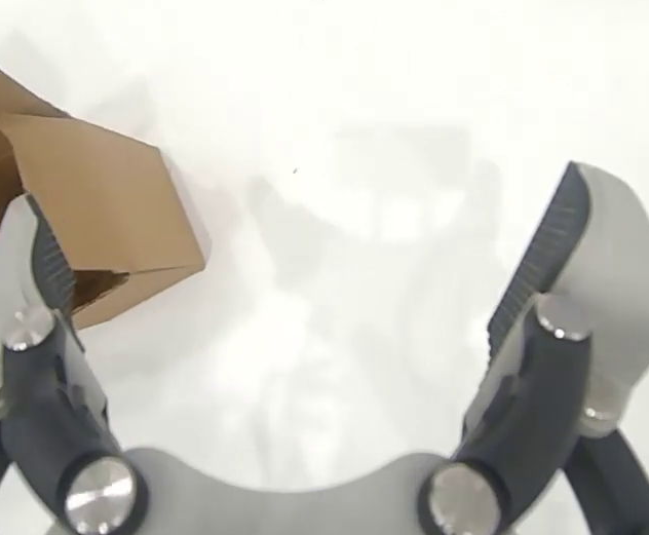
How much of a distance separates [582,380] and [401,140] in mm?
198

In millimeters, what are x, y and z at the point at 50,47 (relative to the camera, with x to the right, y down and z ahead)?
(-179, -143, 287)

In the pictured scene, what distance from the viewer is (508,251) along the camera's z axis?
0.255 m

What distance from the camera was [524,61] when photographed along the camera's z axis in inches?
9.59

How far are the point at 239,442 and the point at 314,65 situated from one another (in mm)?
212

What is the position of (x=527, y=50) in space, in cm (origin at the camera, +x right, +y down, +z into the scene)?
(10.5, -10.9, 24.3)

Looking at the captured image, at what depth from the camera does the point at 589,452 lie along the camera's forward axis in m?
0.086

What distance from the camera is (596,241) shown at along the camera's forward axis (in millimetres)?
86

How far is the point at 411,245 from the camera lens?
26.2cm

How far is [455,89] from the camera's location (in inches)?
9.85

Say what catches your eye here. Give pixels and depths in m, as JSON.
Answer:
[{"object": "carton", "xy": [85, 203], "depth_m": 0.203}]

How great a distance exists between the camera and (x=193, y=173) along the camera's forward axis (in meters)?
0.277

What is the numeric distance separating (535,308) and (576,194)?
0.026 m

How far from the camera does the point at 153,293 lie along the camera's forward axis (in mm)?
280

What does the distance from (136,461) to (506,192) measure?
0.749 ft
